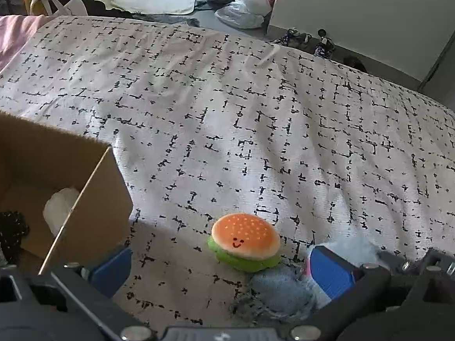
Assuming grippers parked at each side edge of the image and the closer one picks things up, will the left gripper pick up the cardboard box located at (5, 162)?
yes
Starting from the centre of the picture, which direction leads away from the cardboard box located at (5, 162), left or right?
right
